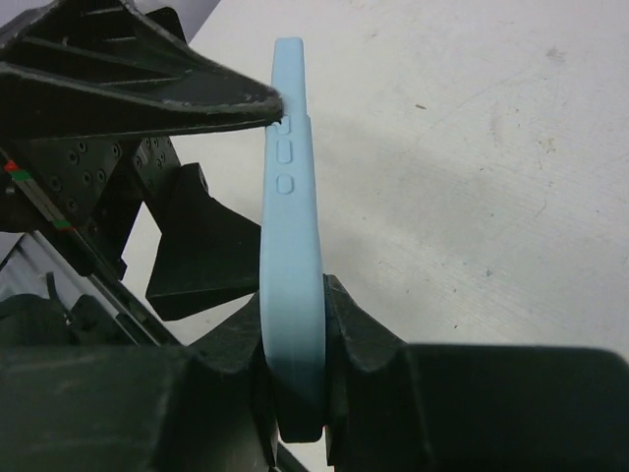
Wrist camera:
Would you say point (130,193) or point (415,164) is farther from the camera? point (415,164)
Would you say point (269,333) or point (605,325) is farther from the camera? point (605,325)
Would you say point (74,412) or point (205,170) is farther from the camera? point (205,170)
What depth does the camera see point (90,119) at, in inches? 4.5 inches
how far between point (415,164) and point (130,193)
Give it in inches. 11.0 inches
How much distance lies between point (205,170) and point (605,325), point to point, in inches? 17.1 inches
